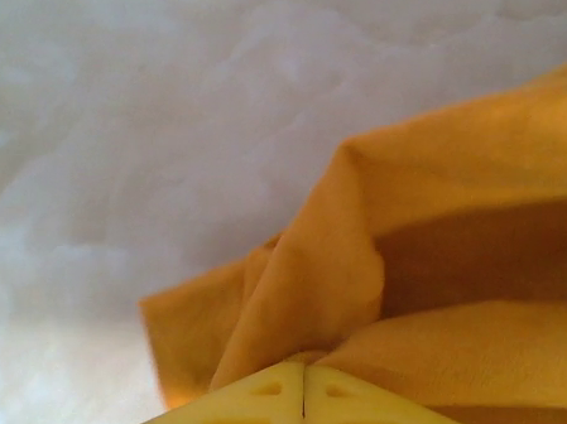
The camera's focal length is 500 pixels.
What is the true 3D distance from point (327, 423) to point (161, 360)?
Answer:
6.6 centimetres
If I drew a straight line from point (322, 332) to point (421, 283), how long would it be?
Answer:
2.9 centimetres
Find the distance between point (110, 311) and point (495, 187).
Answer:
10.3 centimetres
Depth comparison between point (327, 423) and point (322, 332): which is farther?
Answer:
point (322, 332)
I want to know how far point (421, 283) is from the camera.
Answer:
11.8 centimetres
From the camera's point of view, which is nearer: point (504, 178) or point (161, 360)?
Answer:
point (504, 178)
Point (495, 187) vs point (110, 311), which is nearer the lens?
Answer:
point (495, 187)
